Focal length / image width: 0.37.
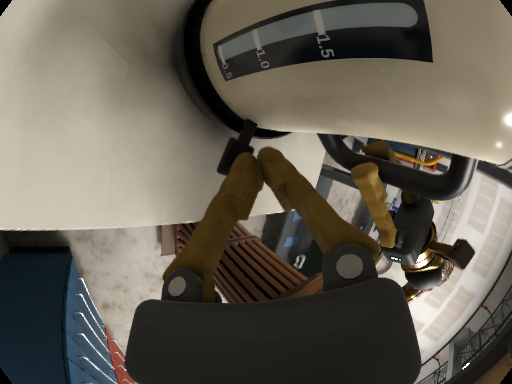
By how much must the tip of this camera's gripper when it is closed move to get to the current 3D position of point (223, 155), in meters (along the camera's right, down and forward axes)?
(-0.028, -0.009, 0.004)

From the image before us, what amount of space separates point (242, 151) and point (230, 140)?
0.046 ft

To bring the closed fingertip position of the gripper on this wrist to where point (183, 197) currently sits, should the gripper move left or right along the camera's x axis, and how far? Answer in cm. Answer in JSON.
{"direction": "left", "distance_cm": 7.3}

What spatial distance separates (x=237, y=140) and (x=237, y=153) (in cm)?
1.0

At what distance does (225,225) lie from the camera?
0.099m

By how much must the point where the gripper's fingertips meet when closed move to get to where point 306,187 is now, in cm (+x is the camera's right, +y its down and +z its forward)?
(2.1, 1.7, -4.5)

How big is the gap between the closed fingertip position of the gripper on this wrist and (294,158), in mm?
128

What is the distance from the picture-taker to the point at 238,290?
0.553m

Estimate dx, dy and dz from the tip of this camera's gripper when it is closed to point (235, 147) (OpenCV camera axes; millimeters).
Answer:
(-19, -15, 5)

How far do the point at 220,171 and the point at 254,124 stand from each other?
4.6 cm

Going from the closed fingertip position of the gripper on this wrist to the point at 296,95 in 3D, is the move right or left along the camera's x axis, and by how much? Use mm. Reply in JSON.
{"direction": "right", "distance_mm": 17}

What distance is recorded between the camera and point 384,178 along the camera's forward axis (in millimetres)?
150

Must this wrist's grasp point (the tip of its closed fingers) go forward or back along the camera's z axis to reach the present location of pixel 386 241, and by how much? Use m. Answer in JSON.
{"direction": "forward", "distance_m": 0.025}

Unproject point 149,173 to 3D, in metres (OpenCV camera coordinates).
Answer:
(-0.091, -0.016, 0.142)

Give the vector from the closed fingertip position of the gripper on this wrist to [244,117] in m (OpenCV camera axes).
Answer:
(-0.012, -0.040, 0.005)

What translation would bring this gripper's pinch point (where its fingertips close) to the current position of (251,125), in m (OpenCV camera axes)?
(-0.007, -0.034, 0.007)

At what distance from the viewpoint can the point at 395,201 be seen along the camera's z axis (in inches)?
42.82

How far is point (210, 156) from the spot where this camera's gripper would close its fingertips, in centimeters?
6.3

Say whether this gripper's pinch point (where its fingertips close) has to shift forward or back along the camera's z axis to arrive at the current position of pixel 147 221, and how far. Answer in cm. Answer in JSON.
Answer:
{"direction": "forward", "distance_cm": 1.9}

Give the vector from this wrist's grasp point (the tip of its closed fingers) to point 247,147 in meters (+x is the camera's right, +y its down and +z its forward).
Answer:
(-0.010, -0.017, 0.012)
